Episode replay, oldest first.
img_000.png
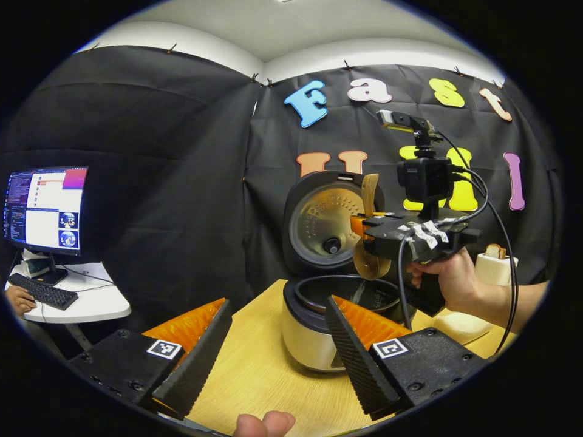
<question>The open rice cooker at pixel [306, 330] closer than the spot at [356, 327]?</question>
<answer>no</answer>
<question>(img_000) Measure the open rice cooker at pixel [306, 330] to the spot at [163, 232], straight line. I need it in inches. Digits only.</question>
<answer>27.6</answer>
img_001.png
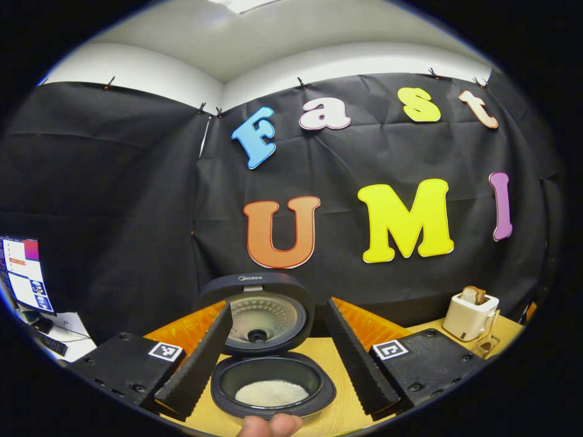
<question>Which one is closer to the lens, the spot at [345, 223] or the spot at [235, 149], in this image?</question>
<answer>spot at [345, 223]</answer>
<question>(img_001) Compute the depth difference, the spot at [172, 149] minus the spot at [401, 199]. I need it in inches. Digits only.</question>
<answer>8.2</answer>
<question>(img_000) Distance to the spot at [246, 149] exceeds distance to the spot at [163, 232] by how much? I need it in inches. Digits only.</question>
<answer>10.9</answer>
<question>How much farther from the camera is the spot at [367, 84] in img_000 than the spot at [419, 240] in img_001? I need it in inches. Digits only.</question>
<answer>7.1</answer>
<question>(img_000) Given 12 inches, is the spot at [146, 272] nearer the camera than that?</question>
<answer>no</answer>
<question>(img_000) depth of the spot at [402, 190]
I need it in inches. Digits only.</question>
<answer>24.9</answer>
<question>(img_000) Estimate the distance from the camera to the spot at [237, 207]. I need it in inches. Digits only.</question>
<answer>34.9</answer>
